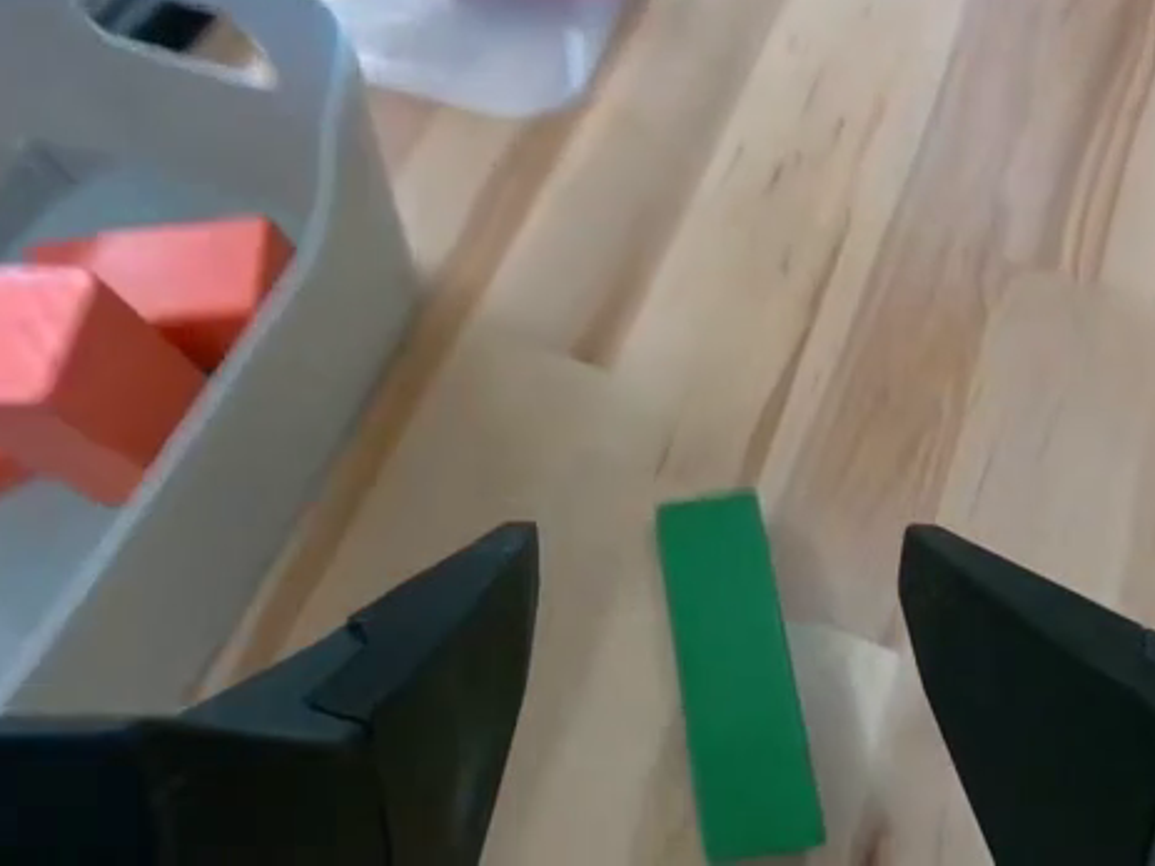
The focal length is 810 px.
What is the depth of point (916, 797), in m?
0.17
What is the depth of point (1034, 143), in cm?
24.7
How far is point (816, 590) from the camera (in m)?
0.19
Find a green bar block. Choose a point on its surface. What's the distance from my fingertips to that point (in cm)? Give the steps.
Where the fingertips would meet: at (736, 565), depth ~ 11.0 cm
Green bar block: at (737, 672), depth ~ 16.8 cm
Ahead = object depth - fingertip depth = 16.8 - 11.0 = 5.8 cm
Right of the fingertips ~ 0.6 cm
Down from the fingertips ~ 3.3 cm
Distance = sqrt(ahead**2 + right**2 + down**2) = sqrt(5.8**2 + 0.6**2 + 3.3**2) = 6.7 cm
